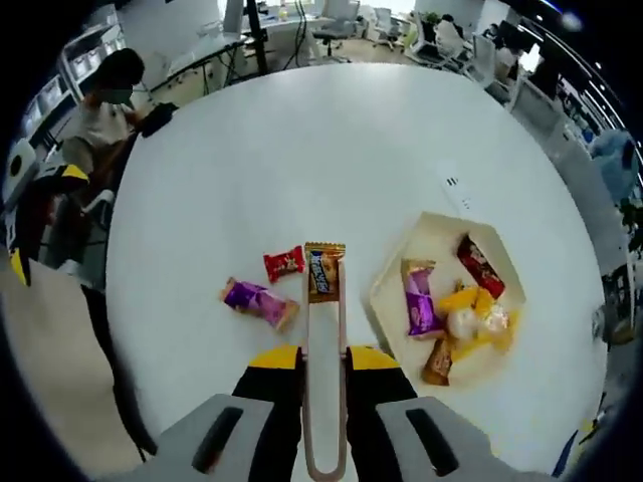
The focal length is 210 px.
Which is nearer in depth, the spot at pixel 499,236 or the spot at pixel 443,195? the spot at pixel 499,236
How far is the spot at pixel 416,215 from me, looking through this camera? 251 millimeters
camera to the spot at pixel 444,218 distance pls 216 millimeters
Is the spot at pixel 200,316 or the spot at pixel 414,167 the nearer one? the spot at pixel 200,316
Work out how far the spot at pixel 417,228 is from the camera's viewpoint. 219 millimeters
